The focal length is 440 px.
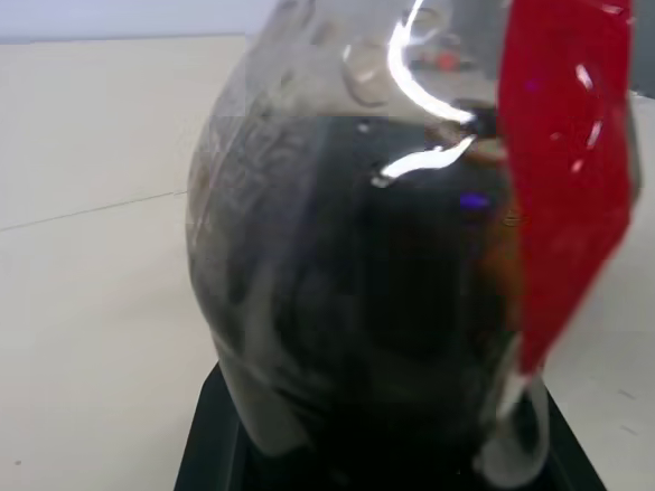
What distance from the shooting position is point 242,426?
6.4cm

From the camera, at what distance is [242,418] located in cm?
6.5

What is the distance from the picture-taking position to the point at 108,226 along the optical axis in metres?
0.240

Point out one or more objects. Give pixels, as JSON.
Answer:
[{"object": "dark drink", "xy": [384, 310]}, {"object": "red label", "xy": [569, 163]}]

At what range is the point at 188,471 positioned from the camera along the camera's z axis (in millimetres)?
59

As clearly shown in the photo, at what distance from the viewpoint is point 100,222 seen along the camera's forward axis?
243 millimetres

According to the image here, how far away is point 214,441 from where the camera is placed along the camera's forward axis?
62 mm

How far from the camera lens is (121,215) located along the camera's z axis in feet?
0.821
